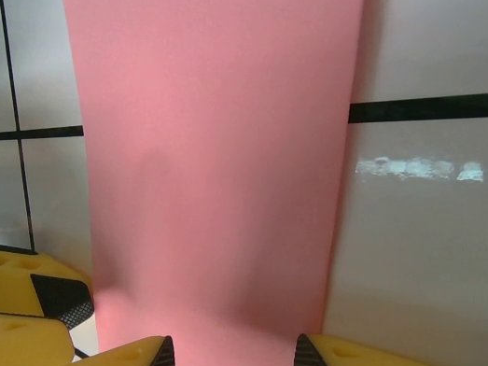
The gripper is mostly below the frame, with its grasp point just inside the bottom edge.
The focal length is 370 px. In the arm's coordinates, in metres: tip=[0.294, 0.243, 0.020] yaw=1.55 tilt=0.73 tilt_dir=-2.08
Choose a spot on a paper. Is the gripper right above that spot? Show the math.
Paper: pixel (211, 157)
Going straight down, the gripper lands at: (261, 338)
Gap right in the image ~ -0.014 m
Gap up in the image ~ 0.050 m
Image right, in the arm's axes = (cos(yaw), sin(yaw)) = (cos(1.55), sin(1.55)) = (0.021, 1.000)
Image up, in the arm's axes = (-sin(yaw), cos(yaw)) = (-1.000, 0.021)
Move = gap right * image right + gap up * image up = -0.014 * (0.021, 1.000) + 0.050 * (-1.000, 0.021) = (-0.050, -0.013) m
Target = tip + move = (0.294, 0.243) + (-0.050, -0.013) = (0.244, 0.230) m
Distance to move = sqrt((-0.050)**2 + (-0.013)**2) = 0.052 m
Lined up (within 0.02 m)? 0.052 >= 0.02, so no
